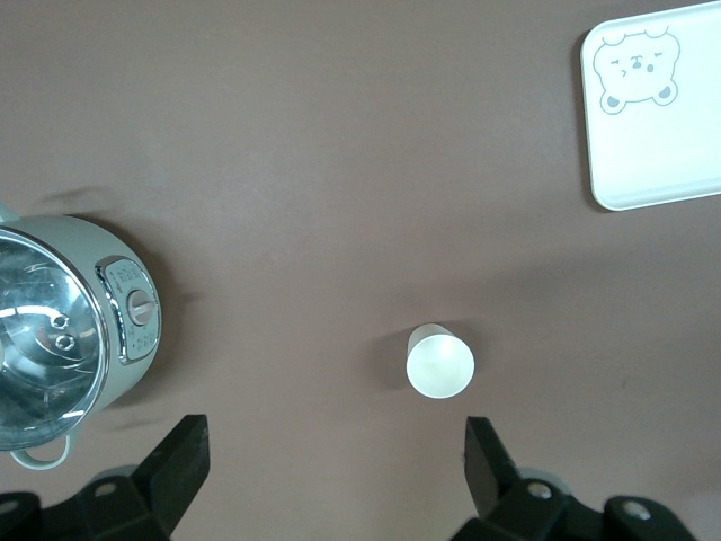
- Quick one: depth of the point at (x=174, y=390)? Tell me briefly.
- Close to 592 mm.
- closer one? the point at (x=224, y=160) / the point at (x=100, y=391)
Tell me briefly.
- Should be the point at (x=100, y=391).
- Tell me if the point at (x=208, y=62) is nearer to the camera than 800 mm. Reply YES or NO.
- YES
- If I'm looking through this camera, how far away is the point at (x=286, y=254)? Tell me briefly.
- Approximately 560 mm.
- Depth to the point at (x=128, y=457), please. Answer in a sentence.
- The point at (x=128, y=457) sits about 608 mm away.
